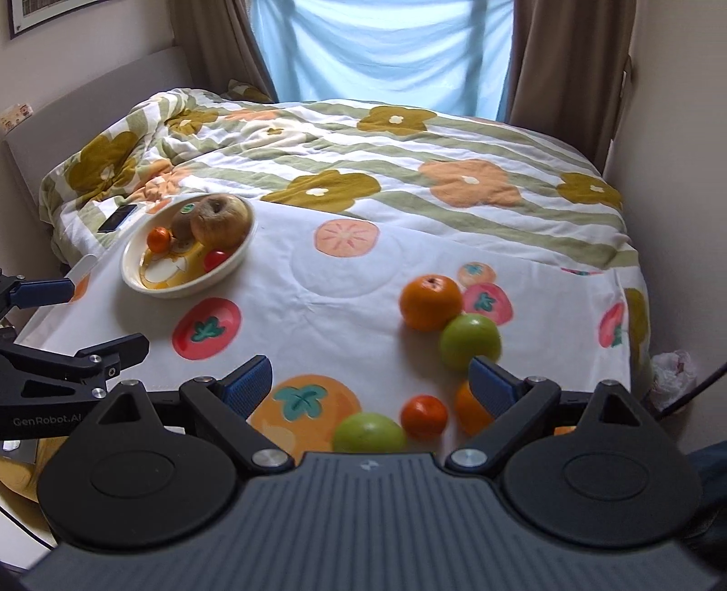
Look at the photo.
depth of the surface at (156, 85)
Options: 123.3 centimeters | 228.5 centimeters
123.3 centimeters

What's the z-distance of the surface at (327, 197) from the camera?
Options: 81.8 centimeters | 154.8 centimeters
81.8 centimeters

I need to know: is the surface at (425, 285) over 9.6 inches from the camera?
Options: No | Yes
Yes

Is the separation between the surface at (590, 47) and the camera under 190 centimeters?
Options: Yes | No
Yes

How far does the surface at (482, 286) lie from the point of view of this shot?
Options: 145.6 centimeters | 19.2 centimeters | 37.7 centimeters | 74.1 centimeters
37.7 centimeters

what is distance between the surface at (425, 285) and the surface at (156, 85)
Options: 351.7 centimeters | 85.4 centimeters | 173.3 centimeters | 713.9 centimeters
173.3 centimeters

